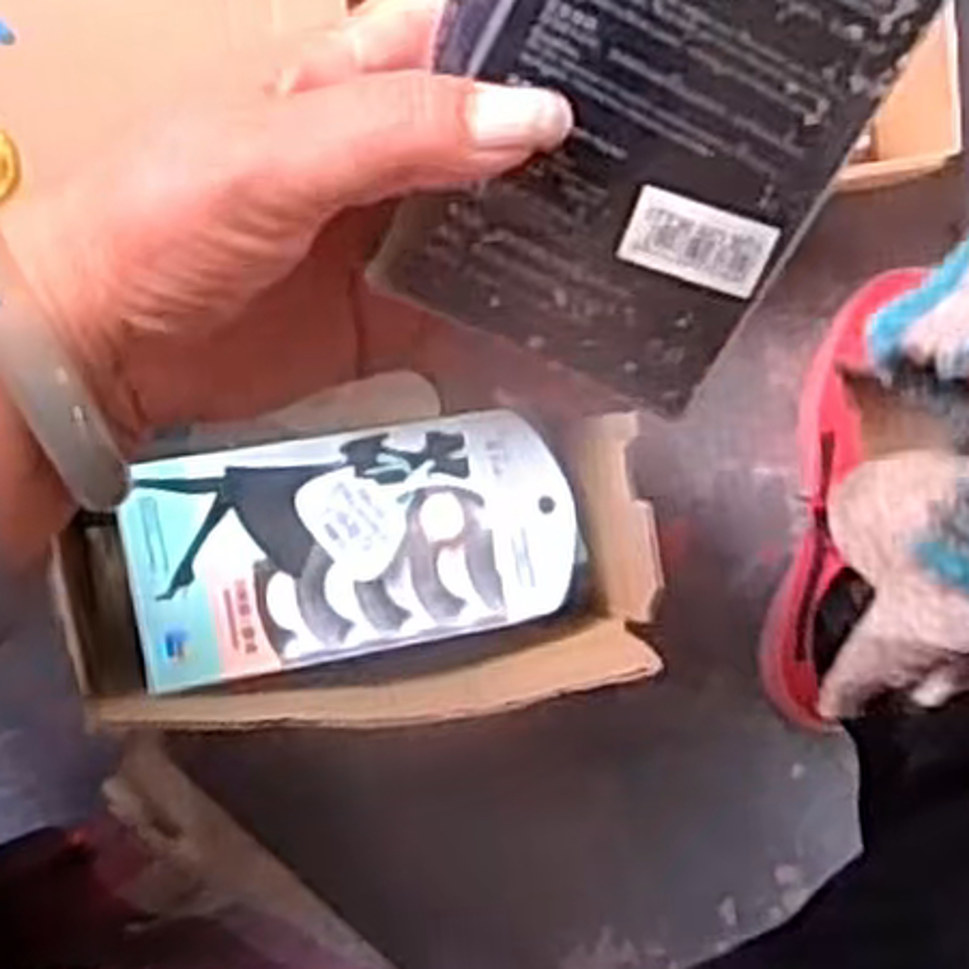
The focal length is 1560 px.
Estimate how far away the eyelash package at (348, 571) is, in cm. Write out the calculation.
Edges: (127, 586), (573, 498)
Physical size ≈ 18.2 cm
Size in pixels = √((573 - 127)² + (586 - 498)²) = 455 px
Depth = focal length × physical size / size in pixels = 1560 × 18.2 / 455 = 62.4 cm
